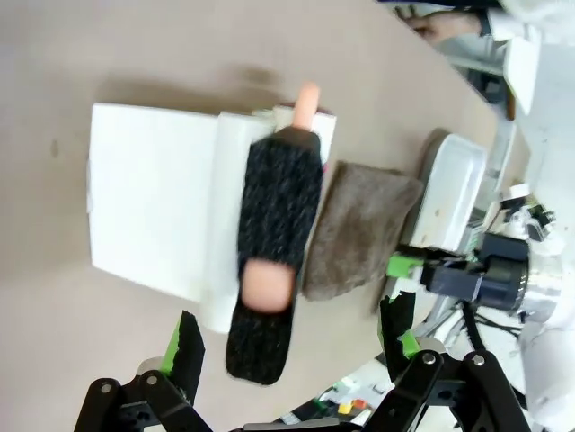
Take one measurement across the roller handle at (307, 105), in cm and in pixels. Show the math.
True size ≈ 1.3 cm
Opposite edges: (296, 103), (318, 108)
Apparent size = √((318 − 296)² + (108 − 103)²) = 23 px
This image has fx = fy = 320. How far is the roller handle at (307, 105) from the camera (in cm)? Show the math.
Depth = focal length × true size / apparent size = 320 × 1.3 / 23 = 18.1 cm
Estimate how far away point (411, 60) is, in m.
0.335
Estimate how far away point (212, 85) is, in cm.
19.7
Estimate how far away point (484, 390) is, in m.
0.077
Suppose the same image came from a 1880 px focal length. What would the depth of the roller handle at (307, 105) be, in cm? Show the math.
Depth = focal length × true size / apparent size = 1880 × 1.3 / 23 = 106.3 cm
